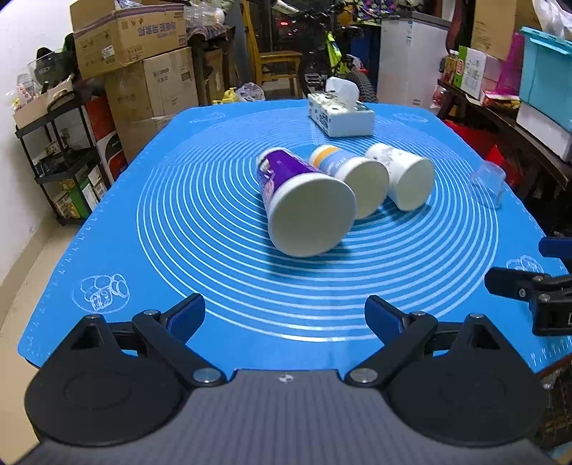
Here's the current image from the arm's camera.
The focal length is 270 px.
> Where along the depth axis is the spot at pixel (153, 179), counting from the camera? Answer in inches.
About 14.6 in from the camera.
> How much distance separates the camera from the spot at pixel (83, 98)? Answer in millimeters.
It's 759 mm away.
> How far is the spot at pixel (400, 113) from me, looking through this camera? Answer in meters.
0.572 m, roughly.
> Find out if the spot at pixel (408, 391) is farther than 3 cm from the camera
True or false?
True.
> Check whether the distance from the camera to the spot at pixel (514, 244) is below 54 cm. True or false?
True.
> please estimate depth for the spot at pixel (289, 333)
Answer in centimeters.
Somewhere near 19.5 cm.
